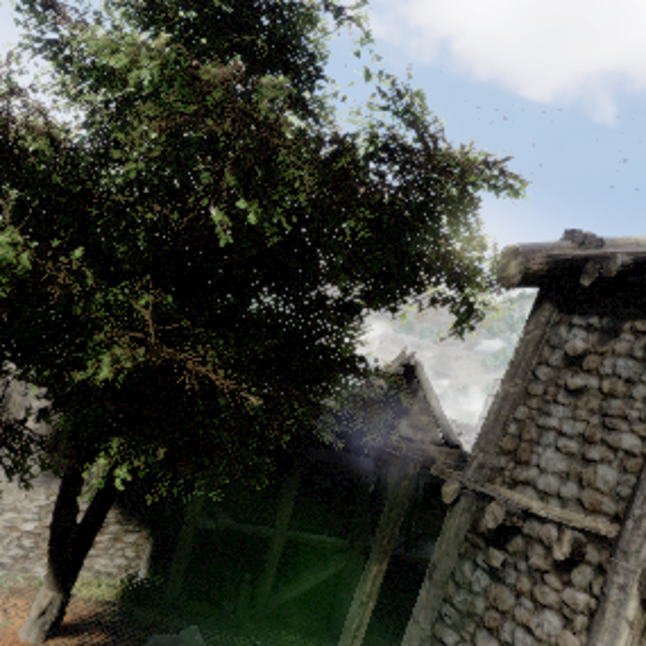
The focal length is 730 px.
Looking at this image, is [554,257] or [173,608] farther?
[173,608]

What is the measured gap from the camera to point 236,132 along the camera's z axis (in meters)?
9.09

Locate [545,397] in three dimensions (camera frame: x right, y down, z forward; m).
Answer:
(2.66, 0.89, 8.22)

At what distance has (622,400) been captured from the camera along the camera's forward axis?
717 cm

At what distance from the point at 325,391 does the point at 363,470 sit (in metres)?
7.95

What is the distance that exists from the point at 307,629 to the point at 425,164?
1349 centimetres

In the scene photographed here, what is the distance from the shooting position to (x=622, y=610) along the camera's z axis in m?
6.07

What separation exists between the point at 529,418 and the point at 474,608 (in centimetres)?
221

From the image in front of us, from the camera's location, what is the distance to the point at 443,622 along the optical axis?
821 centimetres

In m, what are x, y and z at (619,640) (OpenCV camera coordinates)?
(2.62, 2.78, 6.01)

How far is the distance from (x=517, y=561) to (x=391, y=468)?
580 cm

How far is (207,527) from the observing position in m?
18.5

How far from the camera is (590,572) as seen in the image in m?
6.65

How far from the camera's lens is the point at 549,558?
7.16 metres

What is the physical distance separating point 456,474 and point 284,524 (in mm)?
11638

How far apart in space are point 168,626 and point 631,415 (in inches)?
512

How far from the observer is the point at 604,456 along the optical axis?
7.08 metres

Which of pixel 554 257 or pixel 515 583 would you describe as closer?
pixel 515 583

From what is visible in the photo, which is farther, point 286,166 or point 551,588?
point 286,166

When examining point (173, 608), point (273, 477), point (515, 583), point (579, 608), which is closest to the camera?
point (579, 608)

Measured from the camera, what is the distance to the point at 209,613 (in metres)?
19.2

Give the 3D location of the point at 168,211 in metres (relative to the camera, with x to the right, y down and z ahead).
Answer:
(-2.22, -1.68, 11.55)

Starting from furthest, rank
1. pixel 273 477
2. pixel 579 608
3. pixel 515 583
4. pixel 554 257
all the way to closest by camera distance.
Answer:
pixel 273 477
pixel 554 257
pixel 515 583
pixel 579 608
